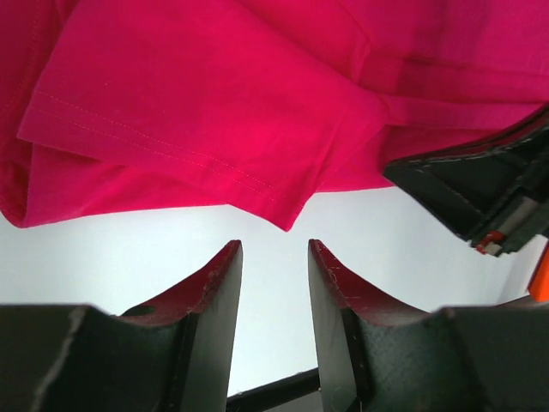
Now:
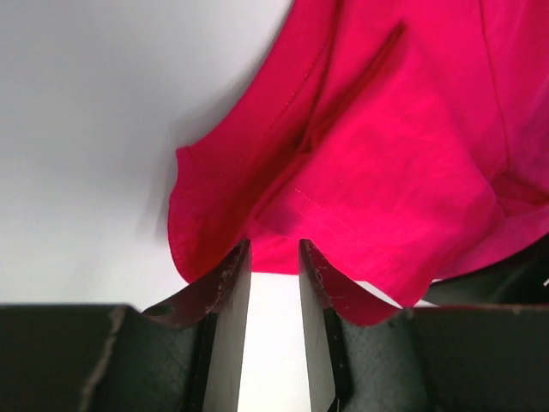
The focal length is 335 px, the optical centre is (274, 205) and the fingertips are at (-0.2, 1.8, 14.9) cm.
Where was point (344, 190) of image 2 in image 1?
[118, 94]
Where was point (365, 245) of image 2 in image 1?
[200, 160]
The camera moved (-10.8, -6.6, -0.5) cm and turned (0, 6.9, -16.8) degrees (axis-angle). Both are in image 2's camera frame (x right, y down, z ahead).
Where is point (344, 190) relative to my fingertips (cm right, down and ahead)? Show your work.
In image 1: (118, 94)
Lens distortion: small
Without the rotation = (118, 94) rotated by (0, -6.9, 16.8) degrees = (109, 38)
Disparity in x = 109 - 344 = -235 px
Pixels from centre = 109 - 274 = -165 px
Depth = (focal length * move right - pixels from centre * move ahead) / disparity = (335 * (-10.8) - (-165) * (-0.5)) / (-235) = (-3618 - 82.5) / (-235) = -3700.5 / (-235) = 15.7 cm
Right of the camera = (x - centre x) * depth / focal length = (344 - 274) * 15.7 / 335 = 3.3 cm
Down from the camera = (y - centre y) * depth / focal length = (190 - 205) * 15.7 / 335 = -0.7 cm
From the fingertips = (right, down, depth) - fingertips = (3.3, -0.7, 15.7) - (-0.2, 1.8, 14.9) = (3.5, -2.5, 0.8) cm
Would the fingertips close on that exact spot? no
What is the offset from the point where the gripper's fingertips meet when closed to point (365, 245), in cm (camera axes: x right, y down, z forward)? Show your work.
In image 1: (200, 160)
Lens distortion: small
Without the rotation = (200, 160) rotated by (0, -6.9, 16.8) degrees = (174, 132)
Disparity in x = 174 - 365 = -191 px
Pixels from centre = 174 - 274 = -100 px
Depth = (focal length * move right - pixels from centre * move ahead) / disparity = (335 * (-10.8) - (-100) * (-0.5)) / (-191) = (-3618 - 50) / (-191) = -3668 / (-191) = 19.2 cm
Right of the camera = (x - centre x) * depth / focal length = (365 - 274) * 19.2 / 335 = 5.2 cm
Down from the camera = (y - centre y) * depth / focal length = (245 - 205) * 19.2 / 335 = 2.3 cm
From the fingertips = (right, down, depth) - fingertips = (5.2, 2.3, 19.2) - (-0.2, 1.8, 14.9) = (5.4, 0.5, 4.3) cm
Would the fingertips close on that exact spot? no
